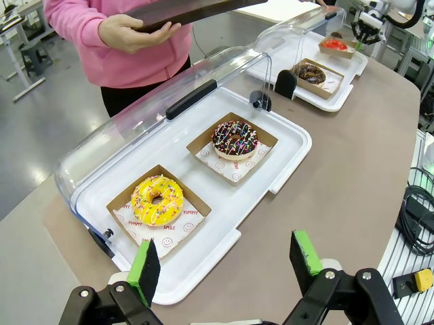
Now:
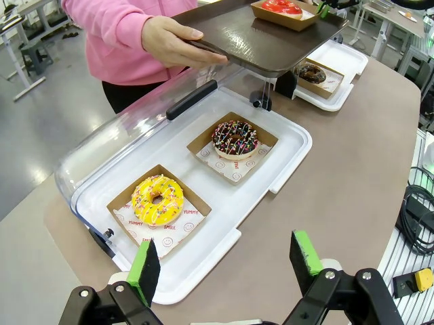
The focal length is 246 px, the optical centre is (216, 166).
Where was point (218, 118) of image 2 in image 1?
[218, 118]
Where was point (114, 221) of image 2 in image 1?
[113, 221]
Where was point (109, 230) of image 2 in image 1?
[109, 230]
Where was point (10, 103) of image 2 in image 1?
[10, 104]
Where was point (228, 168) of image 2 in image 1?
[227, 169]
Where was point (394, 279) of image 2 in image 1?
[394, 279]
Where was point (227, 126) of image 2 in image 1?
[227, 127]
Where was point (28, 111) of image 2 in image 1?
[28, 111]
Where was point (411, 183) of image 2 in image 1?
[411, 184]
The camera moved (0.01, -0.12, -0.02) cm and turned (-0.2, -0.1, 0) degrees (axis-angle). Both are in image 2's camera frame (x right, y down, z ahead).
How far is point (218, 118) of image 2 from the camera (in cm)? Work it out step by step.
Match in image 1: (218, 118)
Lens distortion: small
With the camera's turn undone = (218, 118) rotated by (0.2, 0.1, 0) degrees = (218, 117)
Parallax in y = 117 − 118 = -1 px, too small to triangulate
Depth by eye ≈ 57.1 cm
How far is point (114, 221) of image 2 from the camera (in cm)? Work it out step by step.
Match in image 1: (113, 221)
Lens distortion: too large to triangulate
Depth by eye ≈ 42.1 cm
